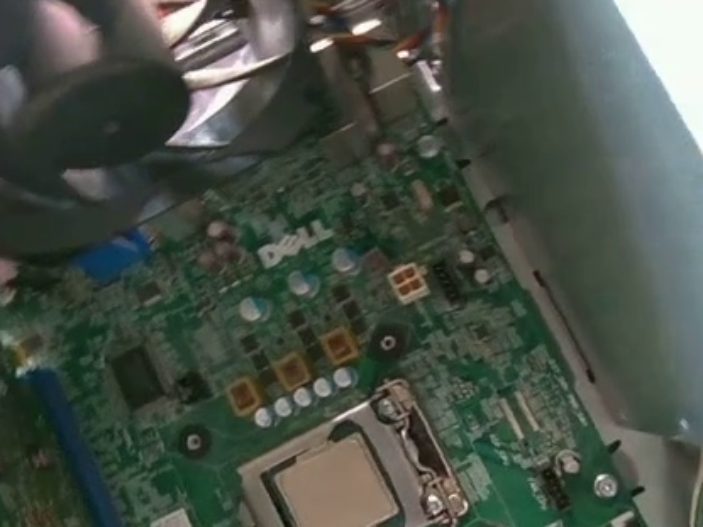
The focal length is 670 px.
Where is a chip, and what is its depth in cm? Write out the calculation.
Location: (136, 375)
Edges: (123, 351), (149, 403)
Size in the image = sqrt((149 - 123)^2 + (403 - 351)^2) = 58 px
True size: about 2.0 cm
Distance from the camera = focal length * true size / size in the image = 670 * 2.0 / 58 = 23.1 cm
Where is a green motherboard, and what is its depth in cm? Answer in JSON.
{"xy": [332, 422], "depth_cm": 22.7}
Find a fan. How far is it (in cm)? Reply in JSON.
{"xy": [46, 104], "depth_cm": 12.5}
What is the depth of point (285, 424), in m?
0.230
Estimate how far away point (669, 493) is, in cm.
23.5
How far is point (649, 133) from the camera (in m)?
0.104
